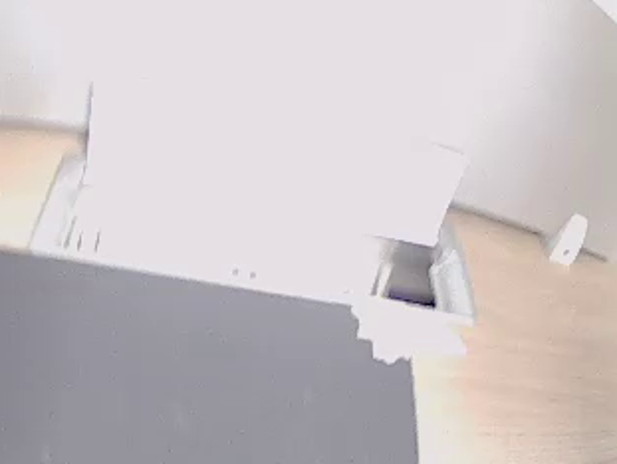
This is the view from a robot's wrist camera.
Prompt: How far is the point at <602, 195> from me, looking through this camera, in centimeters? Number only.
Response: 49.4

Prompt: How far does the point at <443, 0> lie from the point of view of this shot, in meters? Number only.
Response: 0.352

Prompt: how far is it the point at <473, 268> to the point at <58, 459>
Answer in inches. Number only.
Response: 14.7

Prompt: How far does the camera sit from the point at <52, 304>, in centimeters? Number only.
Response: 33.2

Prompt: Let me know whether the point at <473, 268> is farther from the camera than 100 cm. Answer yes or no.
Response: no

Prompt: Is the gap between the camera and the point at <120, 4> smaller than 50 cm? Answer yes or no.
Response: yes

